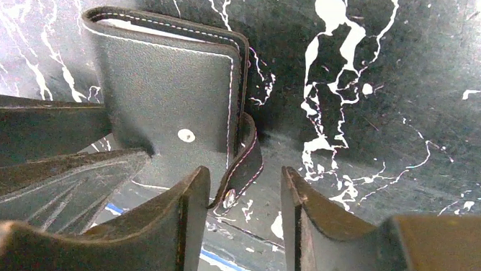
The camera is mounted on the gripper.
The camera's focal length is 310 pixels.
Operator: What is the distance that the fingertips are from the card holder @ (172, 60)? No need to be exact.
Robot: Approx. 6 centimeters
